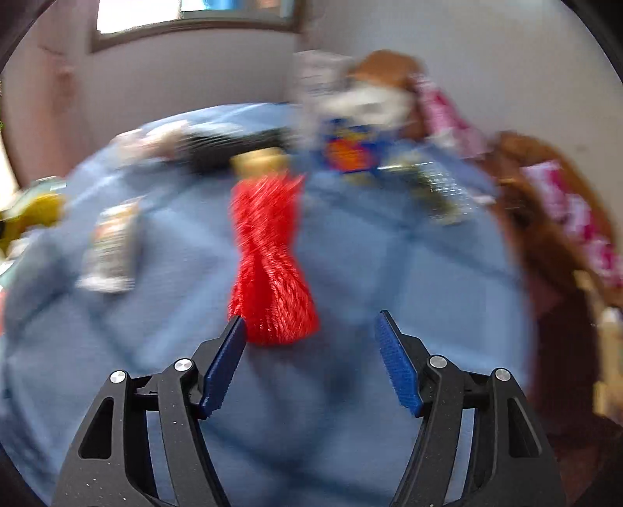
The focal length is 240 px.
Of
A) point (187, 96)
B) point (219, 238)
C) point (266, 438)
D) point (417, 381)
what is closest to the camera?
point (417, 381)

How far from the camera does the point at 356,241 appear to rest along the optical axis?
19.6 cm

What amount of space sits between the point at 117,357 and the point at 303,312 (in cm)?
12.2

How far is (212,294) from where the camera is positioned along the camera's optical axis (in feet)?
0.478

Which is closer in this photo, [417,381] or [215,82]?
[417,381]

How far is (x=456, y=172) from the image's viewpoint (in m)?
0.802

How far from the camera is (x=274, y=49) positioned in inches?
58.66

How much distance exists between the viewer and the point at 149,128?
0.926ft

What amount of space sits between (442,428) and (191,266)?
168 millimetres

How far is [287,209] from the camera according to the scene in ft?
0.485

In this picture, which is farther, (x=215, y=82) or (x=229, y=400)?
(x=215, y=82)

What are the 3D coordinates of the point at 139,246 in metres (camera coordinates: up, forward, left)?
(0.008, 0.159, 0.136)

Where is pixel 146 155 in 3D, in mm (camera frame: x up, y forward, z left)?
(118, 216, 189)

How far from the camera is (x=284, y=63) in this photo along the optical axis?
170.5 centimetres

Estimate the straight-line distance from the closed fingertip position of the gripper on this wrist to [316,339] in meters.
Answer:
0.016

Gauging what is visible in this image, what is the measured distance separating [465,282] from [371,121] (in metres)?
0.178

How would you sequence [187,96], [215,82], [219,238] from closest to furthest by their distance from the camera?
[219,238] < [187,96] < [215,82]

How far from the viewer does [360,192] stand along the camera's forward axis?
0.244 metres

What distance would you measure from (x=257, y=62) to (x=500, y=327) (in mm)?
2166

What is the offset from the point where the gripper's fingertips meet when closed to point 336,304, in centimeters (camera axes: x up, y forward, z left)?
(0.5, 2.6, -1.7)

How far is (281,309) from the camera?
0.404ft

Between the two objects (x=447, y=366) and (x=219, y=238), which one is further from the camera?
(x=219, y=238)

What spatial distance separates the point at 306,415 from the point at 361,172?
236 mm

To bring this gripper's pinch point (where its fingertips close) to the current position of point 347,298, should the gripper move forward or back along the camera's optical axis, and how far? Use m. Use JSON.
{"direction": "forward", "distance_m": 0.030}

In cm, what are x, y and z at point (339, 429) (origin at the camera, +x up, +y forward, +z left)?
(-9.1, 10.2, -1.6)

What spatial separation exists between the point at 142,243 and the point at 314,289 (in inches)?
5.61

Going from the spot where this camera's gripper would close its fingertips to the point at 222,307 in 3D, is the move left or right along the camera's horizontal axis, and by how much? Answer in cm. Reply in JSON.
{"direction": "left", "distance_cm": 5.4}
